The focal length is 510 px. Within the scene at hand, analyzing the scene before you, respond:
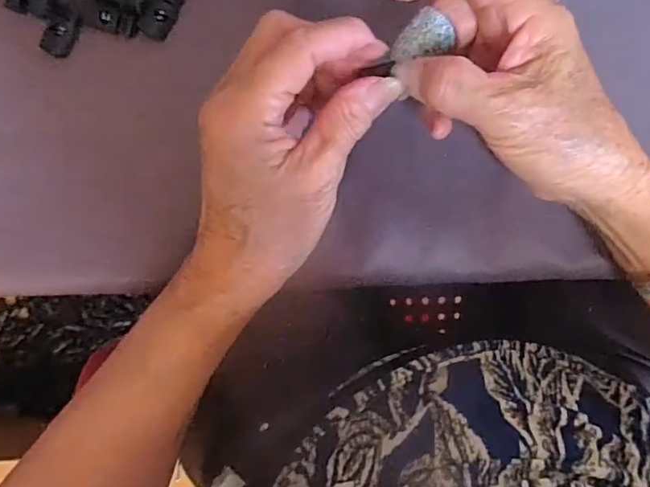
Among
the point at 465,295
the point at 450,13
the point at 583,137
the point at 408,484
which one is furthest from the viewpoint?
the point at 465,295

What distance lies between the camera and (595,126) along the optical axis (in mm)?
196

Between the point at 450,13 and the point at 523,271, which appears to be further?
the point at 523,271

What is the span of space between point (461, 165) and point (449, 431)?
5.64 inches

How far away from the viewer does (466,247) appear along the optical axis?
0.936 feet

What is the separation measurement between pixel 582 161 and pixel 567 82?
0.112ft

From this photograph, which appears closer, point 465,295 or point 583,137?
point 583,137

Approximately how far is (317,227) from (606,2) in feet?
0.76

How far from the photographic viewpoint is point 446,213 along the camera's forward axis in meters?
0.28

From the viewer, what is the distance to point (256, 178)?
0.21 metres

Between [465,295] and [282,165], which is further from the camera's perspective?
[465,295]

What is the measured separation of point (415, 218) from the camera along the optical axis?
284 millimetres

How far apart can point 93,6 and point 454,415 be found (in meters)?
0.29

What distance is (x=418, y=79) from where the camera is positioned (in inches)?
8.55

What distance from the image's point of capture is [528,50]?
0.664 ft

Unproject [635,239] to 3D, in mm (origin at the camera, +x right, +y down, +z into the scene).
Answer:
(148, -2, 224)

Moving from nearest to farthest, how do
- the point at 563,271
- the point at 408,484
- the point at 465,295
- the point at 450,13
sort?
the point at 450,13, the point at 408,484, the point at 563,271, the point at 465,295

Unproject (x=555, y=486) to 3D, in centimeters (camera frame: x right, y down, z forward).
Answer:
(11.2, 11.8, 24.0)

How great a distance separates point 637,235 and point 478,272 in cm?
9.0

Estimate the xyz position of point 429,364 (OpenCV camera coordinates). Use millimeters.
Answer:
(63, 72, 302)

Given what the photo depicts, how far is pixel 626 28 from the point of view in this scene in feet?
0.92

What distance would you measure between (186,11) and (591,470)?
1.078 feet

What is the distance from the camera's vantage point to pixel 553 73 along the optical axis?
0.20 m
